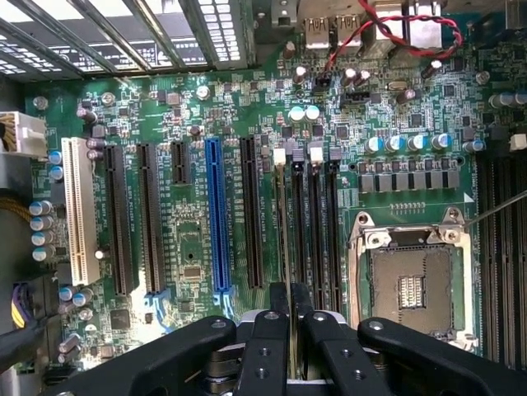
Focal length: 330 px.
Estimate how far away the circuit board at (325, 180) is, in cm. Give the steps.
Actual size ≈ 23.8 cm
Edge pixels: (96, 220), (472, 156)
Size in the image = √((472 − 96)² + (220 − 156)²) = 381 px
Distance = focal length × actual size / size in the image = 330 × 23.8 / 381 = 20.6 cm
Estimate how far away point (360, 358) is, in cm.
8.2
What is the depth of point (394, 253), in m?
0.200
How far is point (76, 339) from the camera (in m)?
0.202
